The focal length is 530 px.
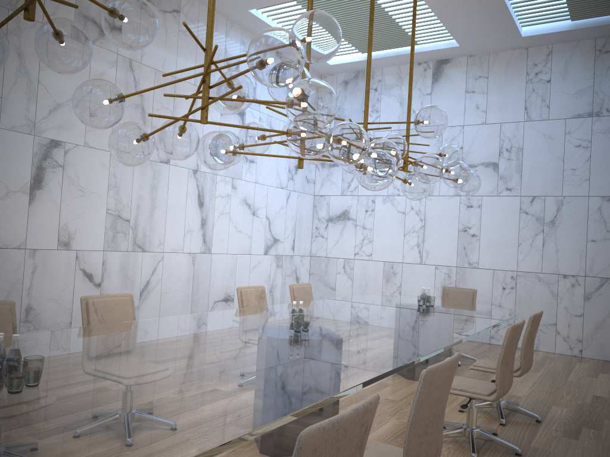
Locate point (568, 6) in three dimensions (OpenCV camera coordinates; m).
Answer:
(3.76, -3.18, 7.55)

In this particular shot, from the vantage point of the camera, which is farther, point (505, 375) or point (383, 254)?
point (383, 254)

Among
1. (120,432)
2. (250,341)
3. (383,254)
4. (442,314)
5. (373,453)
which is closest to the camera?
(120,432)

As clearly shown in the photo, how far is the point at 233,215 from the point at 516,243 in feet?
15.5

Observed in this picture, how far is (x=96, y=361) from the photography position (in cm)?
266

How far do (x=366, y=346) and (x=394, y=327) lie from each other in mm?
970

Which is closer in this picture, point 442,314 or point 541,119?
point 442,314

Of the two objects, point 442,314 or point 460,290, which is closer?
point 442,314

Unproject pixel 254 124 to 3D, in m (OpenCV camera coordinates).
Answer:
(-0.41, -0.86, 4.33)

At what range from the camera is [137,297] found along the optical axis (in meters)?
7.10

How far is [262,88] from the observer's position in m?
9.27

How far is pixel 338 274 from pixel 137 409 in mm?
8621

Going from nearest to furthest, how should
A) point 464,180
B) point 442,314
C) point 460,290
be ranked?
1. point 464,180
2. point 442,314
3. point 460,290

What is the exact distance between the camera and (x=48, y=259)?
599 cm

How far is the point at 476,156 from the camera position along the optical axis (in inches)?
362

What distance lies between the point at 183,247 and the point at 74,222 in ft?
5.99

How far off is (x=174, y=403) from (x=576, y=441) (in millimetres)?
3726

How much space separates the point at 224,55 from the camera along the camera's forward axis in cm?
839

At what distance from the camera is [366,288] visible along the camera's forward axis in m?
10.1

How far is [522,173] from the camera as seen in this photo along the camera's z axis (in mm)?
8771

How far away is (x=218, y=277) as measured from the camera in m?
8.46

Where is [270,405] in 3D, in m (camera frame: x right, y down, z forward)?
(-0.14, 0.71, 2.11)

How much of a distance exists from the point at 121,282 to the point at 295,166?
4451 mm
